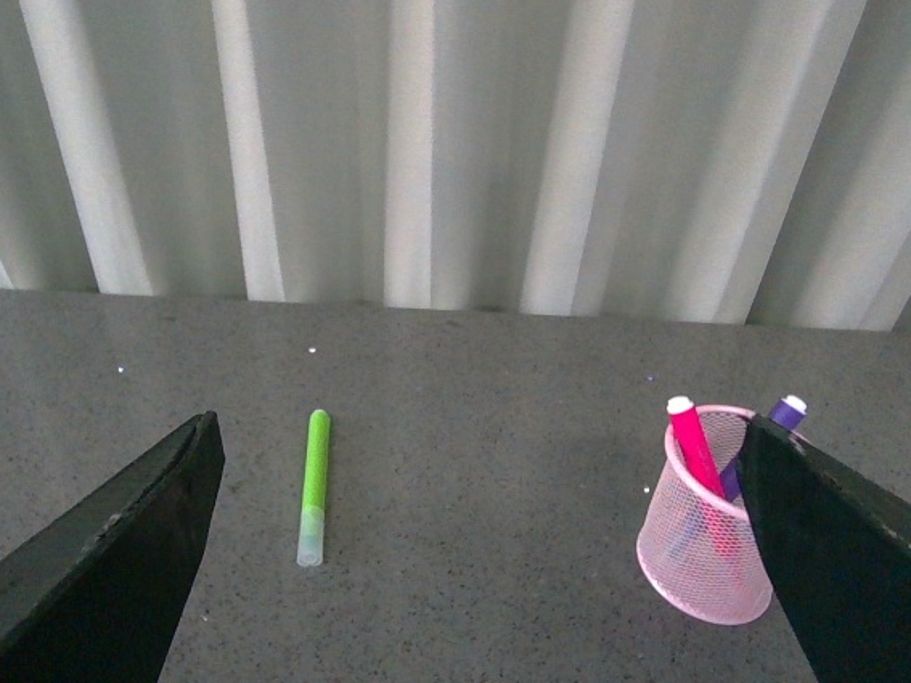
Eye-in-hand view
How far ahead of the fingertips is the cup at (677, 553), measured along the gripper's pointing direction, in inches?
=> About 7 inches along the axis.
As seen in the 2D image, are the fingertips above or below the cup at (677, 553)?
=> In the 2D image, the fingertips are above the cup at (677, 553).
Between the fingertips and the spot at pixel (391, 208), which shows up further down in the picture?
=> The fingertips are further down in the picture.
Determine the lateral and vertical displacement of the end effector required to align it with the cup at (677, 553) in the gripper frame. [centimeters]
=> The gripper should go 15 centimeters to the right and 25 centimeters down.
